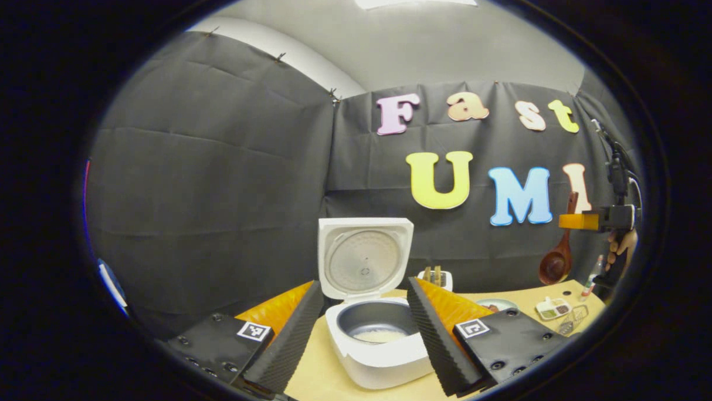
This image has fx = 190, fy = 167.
1. distance camera point (x=339, y=263)
I need it in cm. Leave out the unit.
46.6
2. How much farther away does point (x=312, y=145) sit than point (x=249, y=82)? I need it in cm. Leave out the unit.
47.0
3. Quick one: point (x=419, y=192) or point (x=303, y=180), which is farther out from the camera?
point (x=303, y=180)
4. Work out how far point (x=501, y=111) is from the camera's viewpoint. I need it in cm. Leave out the unit.
71.4
5. Please determine how far apart point (x=501, y=111) and point (x=339, y=263) are. I need it in cm. Leave out the unit.
119.2
6. i need the depth for point (x=408, y=185)
I need it in cm. Leave out the unit.
98.4
